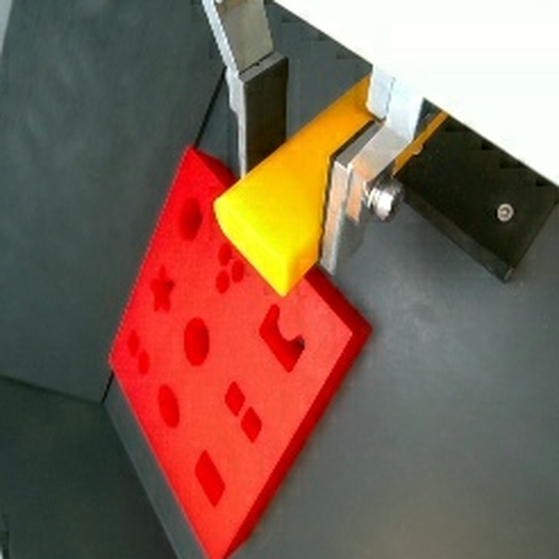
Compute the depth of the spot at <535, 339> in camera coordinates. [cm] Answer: 25.2 centimeters
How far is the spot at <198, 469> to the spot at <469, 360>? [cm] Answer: 26.1 centimeters
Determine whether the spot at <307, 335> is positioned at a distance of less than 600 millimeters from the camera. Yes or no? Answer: Yes
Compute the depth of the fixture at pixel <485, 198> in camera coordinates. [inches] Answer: 10.4 inches
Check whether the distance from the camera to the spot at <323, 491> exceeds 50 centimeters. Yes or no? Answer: No
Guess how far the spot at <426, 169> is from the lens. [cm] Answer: 28.7 centimeters
